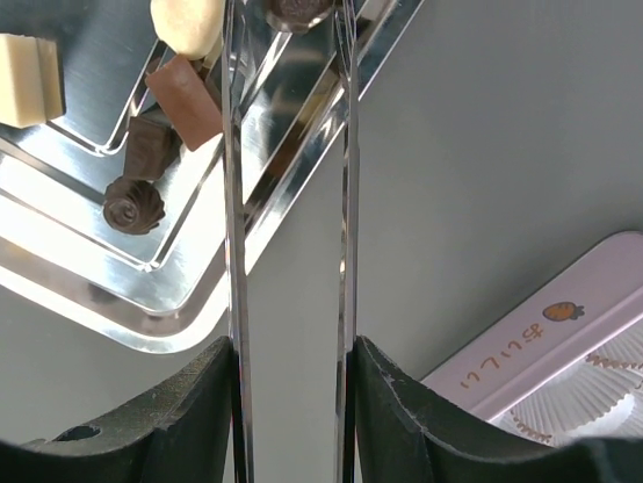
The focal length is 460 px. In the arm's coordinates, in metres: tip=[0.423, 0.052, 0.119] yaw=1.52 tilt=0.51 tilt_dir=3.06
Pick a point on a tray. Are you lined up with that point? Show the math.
Tray: pixel (16, 192)
Where the gripper would land: (291, 251)
Gap right in the image ≈ -0.139 m
Gap up in the image ≈ 0.032 m
Image right, in the arm's axes = (cos(yaw), sin(yaw)) = (cos(1.52), sin(1.52)) = (0.051, 0.999)
Image up, in the arm's axes = (-sin(yaw), cos(yaw)) = (-0.999, 0.051)
Move = gap right × image right + gap up × image up = -0.139 × (0.051, 0.999) + 0.032 × (-0.999, 0.051) = (-0.039, -0.137) m
Target = tip + move = (0.423, 0.052) + (-0.039, -0.137) = (0.384, -0.085) m
Distance to move = √((-0.039)² + (-0.137)²) = 0.142 m
Lined up (within 0.02 m)? 0.142 ≥ 0.02, so no
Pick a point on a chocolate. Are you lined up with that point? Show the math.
Chocolate: pixel (176, 86)
Where the gripper would land: (291, 251)
Gap right in the image ≈ -0.049 m
Gap up in the image ≈ 0.081 m
Image right, in the arm's axes = (cos(yaw), sin(yaw)) = (cos(1.52), sin(1.52)) = (0.051, 0.999)
Image up, in the arm's axes = (-sin(yaw), cos(yaw)) = (-0.999, 0.051)
Move = gap right × image right + gap up × image up = -0.049 × (0.051, 0.999) + 0.081 × (-0.999, 0.051) = (-0.083, -0.045) m
Target = tip + move = (0.423, 0.052) + (-0.083, -0.045) = (0.340, 0.007) m
Distance to move = √((-0.083)² + (-0.045)²) = 0.094 m
Lined up (within 0.02 m)? 0.094 ≥ 0.02, so no
